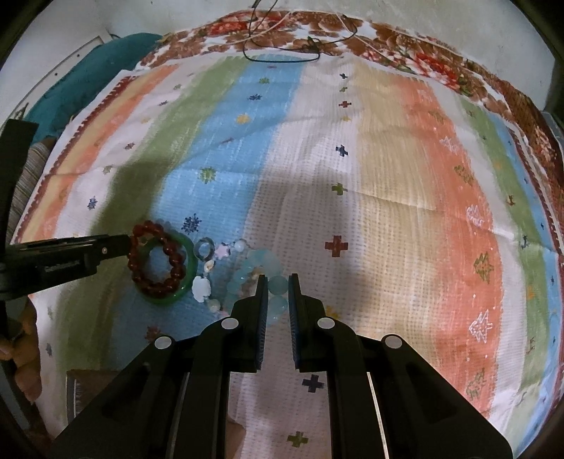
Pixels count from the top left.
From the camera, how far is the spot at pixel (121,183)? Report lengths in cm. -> 23.5 centimetres
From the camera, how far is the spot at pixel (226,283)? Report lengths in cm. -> 17.6 centimetres
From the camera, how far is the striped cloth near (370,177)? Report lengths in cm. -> 21.4 centimetres
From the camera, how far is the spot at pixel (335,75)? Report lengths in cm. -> 32.4 centimetres
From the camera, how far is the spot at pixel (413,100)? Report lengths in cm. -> 30.0 centimetres
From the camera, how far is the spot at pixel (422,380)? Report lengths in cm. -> 4.6 centimetres
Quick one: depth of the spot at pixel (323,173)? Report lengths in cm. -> 21.8 centimetres
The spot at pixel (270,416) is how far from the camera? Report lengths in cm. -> 12.4 centimetres
